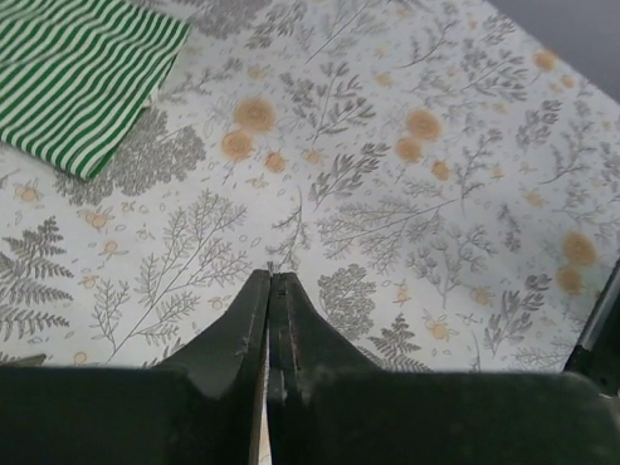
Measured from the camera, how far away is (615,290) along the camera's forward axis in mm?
506

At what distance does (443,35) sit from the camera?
59.5 cm

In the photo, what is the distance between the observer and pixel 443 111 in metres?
0.543

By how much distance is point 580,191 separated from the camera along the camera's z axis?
551mm

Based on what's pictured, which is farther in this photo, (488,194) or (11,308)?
(488,194)

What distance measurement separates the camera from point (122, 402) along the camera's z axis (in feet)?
0.104

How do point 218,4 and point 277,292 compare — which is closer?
point 277,292

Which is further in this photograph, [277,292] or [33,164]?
[33,164]

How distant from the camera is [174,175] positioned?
1.383 ft

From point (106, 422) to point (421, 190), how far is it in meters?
0.479

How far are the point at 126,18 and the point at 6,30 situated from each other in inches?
4.25

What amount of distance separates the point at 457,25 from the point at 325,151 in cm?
27.9

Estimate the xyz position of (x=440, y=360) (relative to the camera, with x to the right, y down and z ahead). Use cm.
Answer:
(11.0, 10.8, 42.4)

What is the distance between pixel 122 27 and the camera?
45.8 centimetres

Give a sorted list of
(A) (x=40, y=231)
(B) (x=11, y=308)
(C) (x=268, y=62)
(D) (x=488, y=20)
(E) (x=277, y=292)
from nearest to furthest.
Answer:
(E) (x=277, y=292) < (B) (x=11, y=308) < (A) (x=40, y=231) < (C) (x=268, y=62) < (D) (x=488, y=20)

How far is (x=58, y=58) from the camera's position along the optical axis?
1.390ft

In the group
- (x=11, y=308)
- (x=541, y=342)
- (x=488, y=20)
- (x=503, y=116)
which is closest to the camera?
(x=11, y=308)

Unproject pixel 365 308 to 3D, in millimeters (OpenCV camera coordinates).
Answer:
(46, 65, 423)

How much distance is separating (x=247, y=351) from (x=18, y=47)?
0.458 meters

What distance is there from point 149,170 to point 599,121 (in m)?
0.533

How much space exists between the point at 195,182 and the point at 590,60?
0.559 metres

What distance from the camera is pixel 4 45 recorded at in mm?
415

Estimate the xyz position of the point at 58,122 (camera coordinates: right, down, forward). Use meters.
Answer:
(-0.214, -0.093, 0.399)
